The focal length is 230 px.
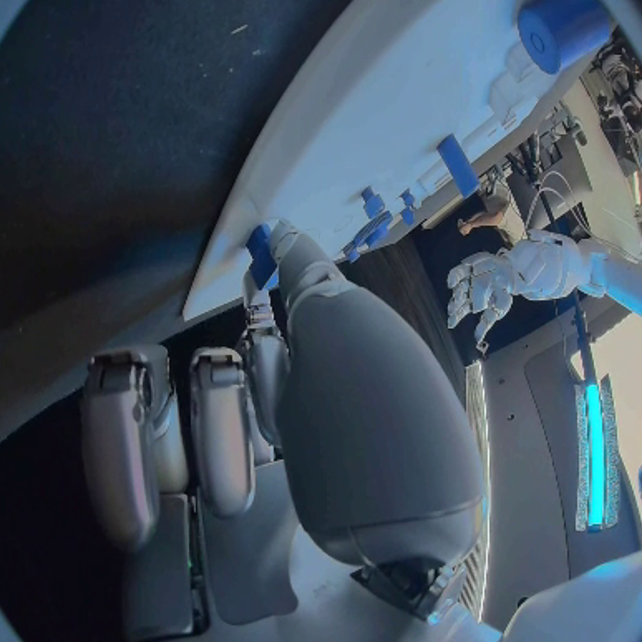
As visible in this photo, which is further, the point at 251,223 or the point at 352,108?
the point at 251,223

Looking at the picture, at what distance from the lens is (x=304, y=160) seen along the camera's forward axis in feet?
0.243

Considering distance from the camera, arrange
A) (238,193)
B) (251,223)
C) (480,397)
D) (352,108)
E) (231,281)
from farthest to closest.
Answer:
(480,397) > (231,281) > (251,223) > (238,193) > (352,108)

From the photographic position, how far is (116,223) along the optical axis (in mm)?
60

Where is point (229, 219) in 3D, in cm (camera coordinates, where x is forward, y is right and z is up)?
(10.1, -4.5, 4.0)

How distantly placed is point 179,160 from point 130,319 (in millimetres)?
97

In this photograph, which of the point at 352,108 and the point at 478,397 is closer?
the point at 352,108

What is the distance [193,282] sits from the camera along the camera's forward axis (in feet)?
0.432

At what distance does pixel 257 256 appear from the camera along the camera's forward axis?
4.64 inches

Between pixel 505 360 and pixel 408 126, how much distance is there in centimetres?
290.0

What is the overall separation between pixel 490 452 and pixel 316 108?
2.111 meters

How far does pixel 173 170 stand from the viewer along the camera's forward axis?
0.063m

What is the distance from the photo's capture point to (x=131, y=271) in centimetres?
8.4

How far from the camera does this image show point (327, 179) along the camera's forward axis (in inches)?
3.81

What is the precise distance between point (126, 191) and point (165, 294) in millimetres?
78

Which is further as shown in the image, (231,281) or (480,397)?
(480,397)

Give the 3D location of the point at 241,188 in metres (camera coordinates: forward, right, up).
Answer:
(0.089, -0.035, 0.048)

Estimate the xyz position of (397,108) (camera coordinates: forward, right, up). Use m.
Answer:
(0.073, 0.031, 0.069)

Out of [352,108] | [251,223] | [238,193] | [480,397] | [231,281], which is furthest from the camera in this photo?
[480,397]

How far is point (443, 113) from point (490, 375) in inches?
109.55

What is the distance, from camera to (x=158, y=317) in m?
0.136

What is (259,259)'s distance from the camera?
0.388 ft
